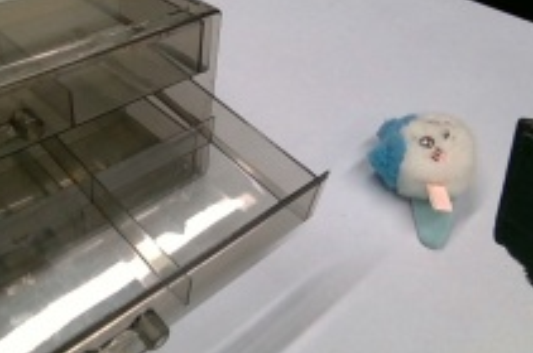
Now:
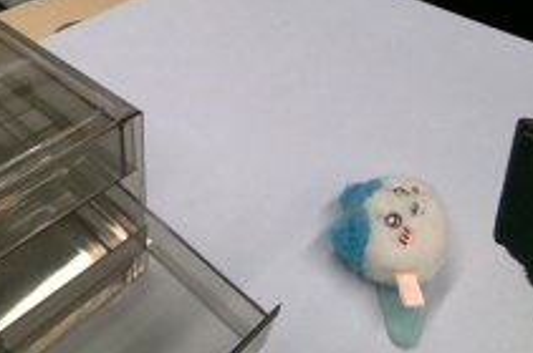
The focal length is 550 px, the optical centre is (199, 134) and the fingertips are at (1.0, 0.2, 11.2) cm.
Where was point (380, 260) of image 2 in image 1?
[413, 174]
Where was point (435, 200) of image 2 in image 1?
[465, 130]
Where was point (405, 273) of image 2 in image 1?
[436, 185]
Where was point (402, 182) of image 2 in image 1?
[436, 117]
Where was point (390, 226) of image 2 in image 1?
[424, 146]
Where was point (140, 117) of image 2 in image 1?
[218, 16]
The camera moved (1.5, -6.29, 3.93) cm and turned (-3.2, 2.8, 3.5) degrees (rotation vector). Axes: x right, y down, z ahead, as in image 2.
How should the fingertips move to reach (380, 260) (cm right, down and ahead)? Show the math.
Match in image 1: (413, 174)
Lens distortion: small
Corrected for the turn = (413, 174) rotated by (3.2, -2.8, -3.5) degrees = (383, 131)
Shift in y = 131 − 260 = -129 px
Pixels from centre = 131 − 134 = -3 px
Depth = (focal length × move down − pixels from centre × move ahead) / shift = (550 × (-6.29) − (-3) × 3.93) / (-129) = (-3459.5 − (-11.79)) / (-129) = -3447.71 / (-129) = 26.7 cm
Right of the camera = (x − centre x) × depth / focal length = (380 − 199) × 26.7 / 550 = 8.8 cm
Down from the camera = (y − centre y) × depth / focal length = (260 − 134) × 26.7 / 550 = 6.1 cm
From the fingertips = (right, down, depth) − fingertips = (8.8, 6.1, 26.7) − (1.0, 0.2, 11.2) = (7.8, 5.9, 15.5) cm
Is that point where the fingertips would close? no
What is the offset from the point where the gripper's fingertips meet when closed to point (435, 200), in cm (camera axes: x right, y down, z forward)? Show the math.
Match in image 1: (465, 130)
Lens distortion: small
Corrected for the turn = (465, 130) rotated by (3.2, -2.8, -3.5) degrees = (432, 85)
Shift in y = 85 − 200 = -115 px
Pixels from centre = 85 − 134 = -49 px
Depth = (focal length × move down − pixels from centre × move ahead) / shift = (550 × (-6.29) − (-49) × 3.93) / (-115) = (-3459.5 − (-192.57)) / (-115) = -3266.93 / (-115) = 28.4 cm
Right of the camera = (x − centre x) × depth / focal length = (435 − 199) × 28.4 / 550 = 12.2 cm
Down from the camera = (y − centre y) × depth / focal length = (200 − 134) × 28.4 / 550 = 3.4 cm
From the fingertips = (right, down, depth) − fingertips = (12.2, 3.4, 28.4) − (1.0, 0.2, 11.2) = (11.2, 3.2, 17.2) cm
Is that point where the fingertips would close? no
